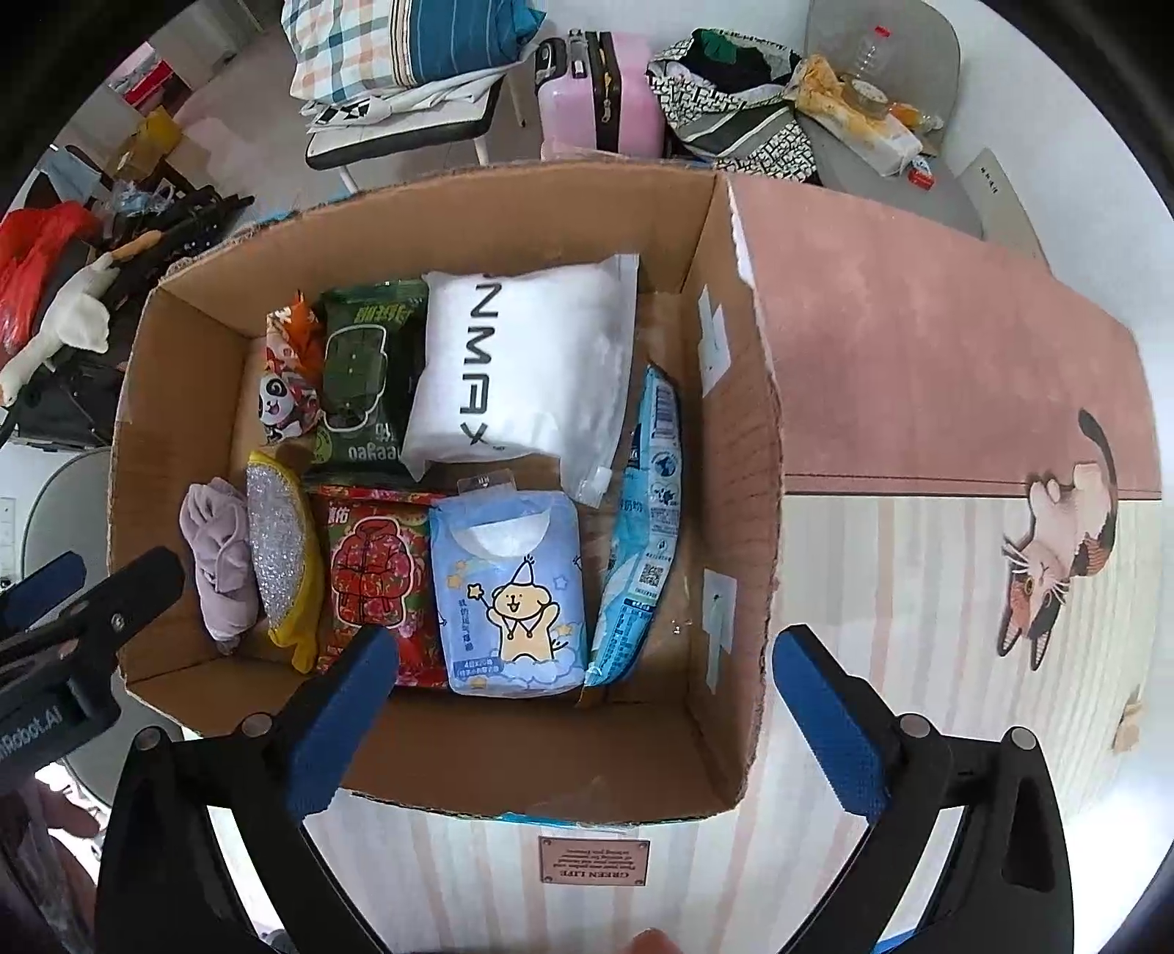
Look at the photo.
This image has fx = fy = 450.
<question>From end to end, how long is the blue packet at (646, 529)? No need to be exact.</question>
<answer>144 millimetres</answer>
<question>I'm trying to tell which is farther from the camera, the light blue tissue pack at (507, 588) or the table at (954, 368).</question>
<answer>The table</answer>
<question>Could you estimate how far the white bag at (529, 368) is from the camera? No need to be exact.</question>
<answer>188 millimetres</answer>
